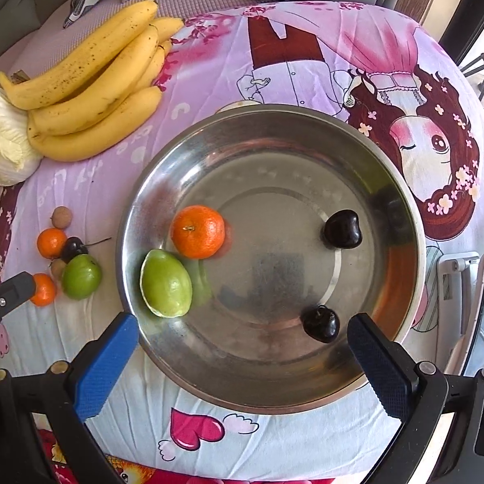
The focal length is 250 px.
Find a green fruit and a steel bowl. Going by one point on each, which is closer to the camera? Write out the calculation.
Green fruit: pixel (166, 290), depth ~ 17.1 cm
Steel bowl: pixel (276, 168), depth ~ 20.4 cm
Depths: 17.1 < 20.4
Closer: green fruit
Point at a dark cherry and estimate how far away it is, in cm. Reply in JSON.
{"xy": [321, 323], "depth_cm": 16.5}
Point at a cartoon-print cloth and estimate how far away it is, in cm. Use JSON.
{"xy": [367, 66], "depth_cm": 20.3}
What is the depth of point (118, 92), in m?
0.189
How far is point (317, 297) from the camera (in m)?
0.188
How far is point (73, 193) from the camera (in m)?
0.234
